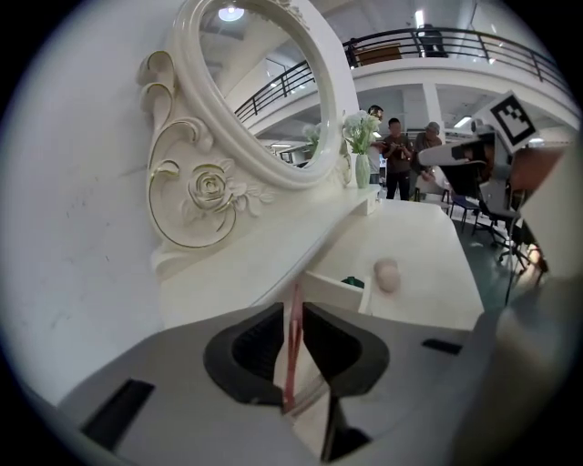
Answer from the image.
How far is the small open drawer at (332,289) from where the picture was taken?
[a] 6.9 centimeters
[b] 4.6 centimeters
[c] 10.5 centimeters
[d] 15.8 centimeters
d

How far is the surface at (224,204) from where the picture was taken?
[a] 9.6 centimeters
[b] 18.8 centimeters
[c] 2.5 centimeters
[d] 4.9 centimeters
b

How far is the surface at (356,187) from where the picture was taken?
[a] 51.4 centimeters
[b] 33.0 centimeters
a

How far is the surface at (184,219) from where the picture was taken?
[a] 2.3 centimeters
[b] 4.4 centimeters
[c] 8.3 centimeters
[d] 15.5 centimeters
d

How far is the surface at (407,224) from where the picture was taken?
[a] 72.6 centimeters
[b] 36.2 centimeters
b

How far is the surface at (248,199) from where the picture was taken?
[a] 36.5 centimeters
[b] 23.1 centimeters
b

